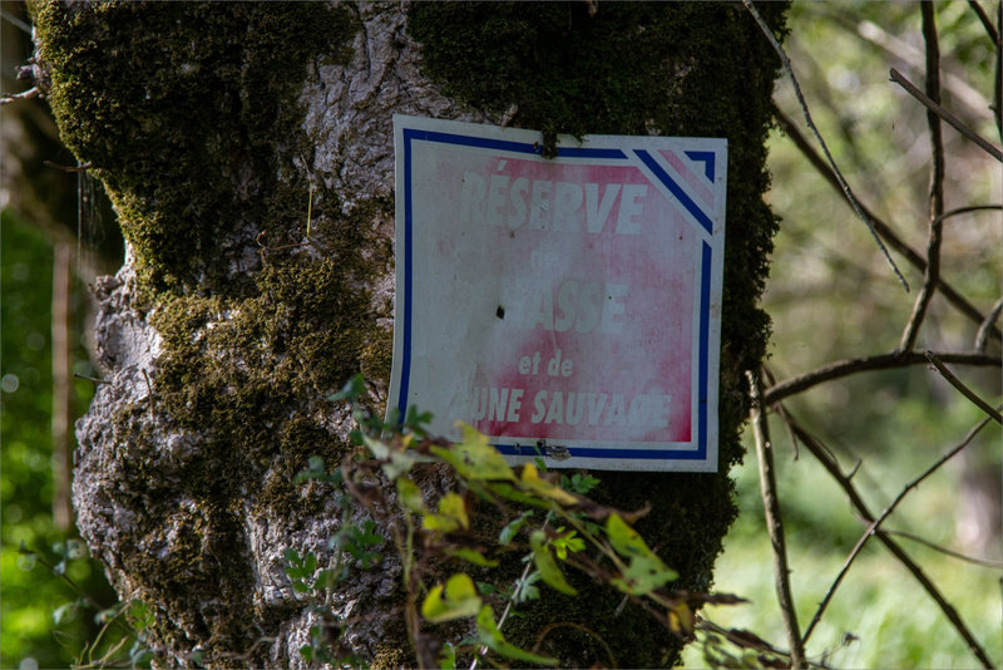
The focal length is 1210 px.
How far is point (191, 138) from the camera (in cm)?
135.7
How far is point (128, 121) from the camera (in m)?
1.350
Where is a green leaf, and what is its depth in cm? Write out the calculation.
Location: (637, 558)
Endpoints: (609, 515), (655, 589)
Size in the image = sqrt((655 - 609)^2 + (589 - 515)^2) = 87 px
Physical size: about 7.0 cm
Depth = focal length * physical size / size in the image = 1210 * 7.0 / 87 = 97.4 cm
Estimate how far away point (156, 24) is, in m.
1.332
